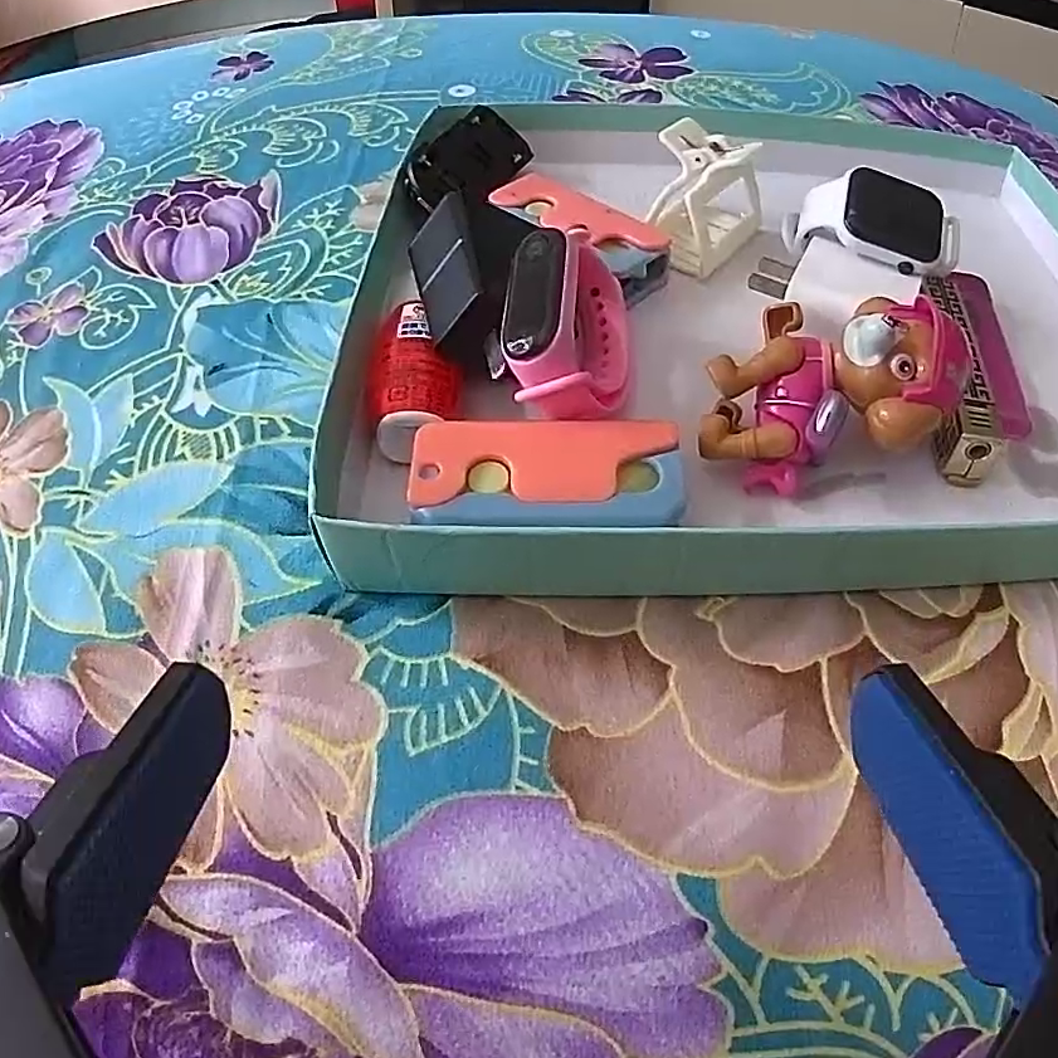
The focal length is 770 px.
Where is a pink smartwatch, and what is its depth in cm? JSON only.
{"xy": [562, 301], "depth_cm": 19.7}
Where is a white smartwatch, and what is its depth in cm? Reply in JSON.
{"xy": [877, 215], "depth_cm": 23.0}
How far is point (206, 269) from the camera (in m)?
0.293
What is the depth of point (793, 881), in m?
0.142
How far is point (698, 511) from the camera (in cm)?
20.7
